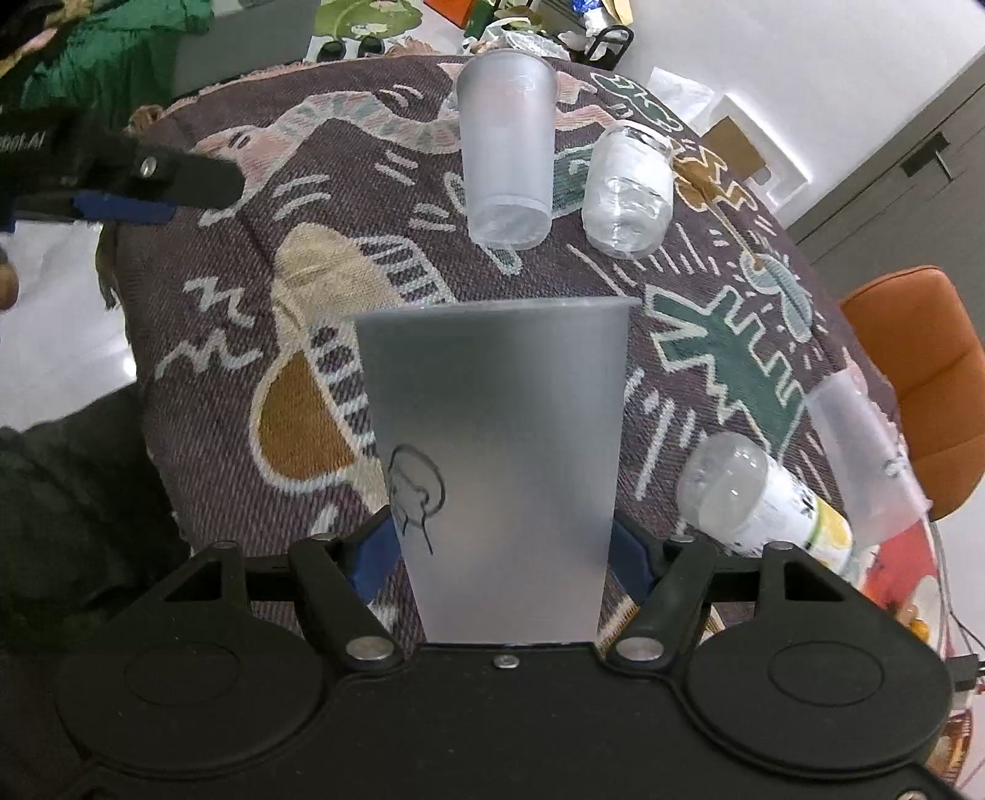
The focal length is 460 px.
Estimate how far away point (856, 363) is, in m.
0.444
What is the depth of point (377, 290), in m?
0.249
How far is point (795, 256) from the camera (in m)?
0.477
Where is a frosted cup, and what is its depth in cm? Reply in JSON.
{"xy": [531, 509], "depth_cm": 10.3}
